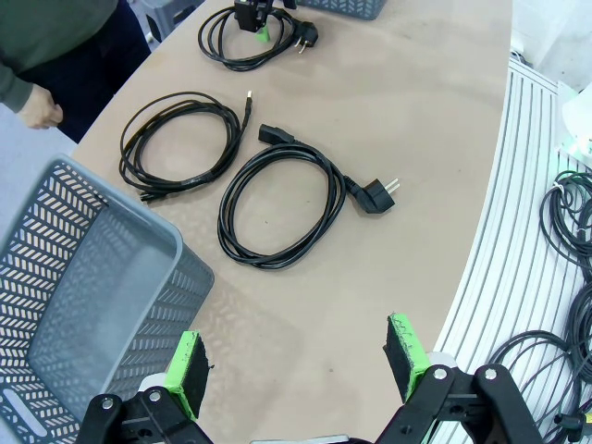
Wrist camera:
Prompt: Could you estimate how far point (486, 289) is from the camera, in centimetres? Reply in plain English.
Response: From the viewpoint of this photo, point (486, 289) is 49.5 cm away.

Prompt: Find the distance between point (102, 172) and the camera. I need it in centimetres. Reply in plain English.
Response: The estimated depth of point (102, 172) from the camera is 43.7 cm.

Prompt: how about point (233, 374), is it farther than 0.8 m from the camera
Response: nope

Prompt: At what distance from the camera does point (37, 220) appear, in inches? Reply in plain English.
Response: Relative to the camera, point (37, 220) sits at a depth of 12.5 in.

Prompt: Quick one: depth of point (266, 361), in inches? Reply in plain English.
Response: In this image, the depth of point (266, 361) is roughly 13.7 in.

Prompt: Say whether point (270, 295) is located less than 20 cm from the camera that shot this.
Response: nope

